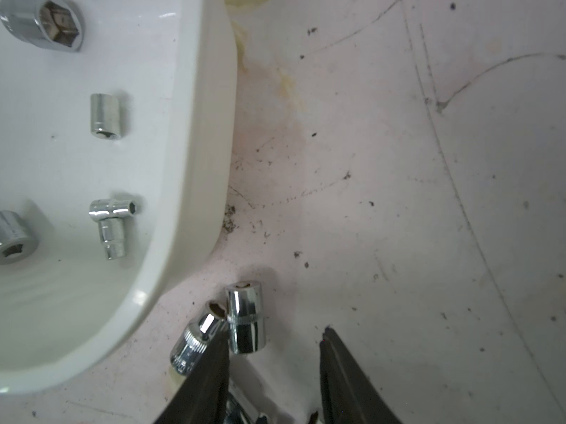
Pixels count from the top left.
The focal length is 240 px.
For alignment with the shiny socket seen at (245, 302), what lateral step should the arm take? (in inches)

Just about 0.5 inches left.

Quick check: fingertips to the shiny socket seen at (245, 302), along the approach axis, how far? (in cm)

The shiny socket seen at (245, 302) is 1.6 centimeters ahead.

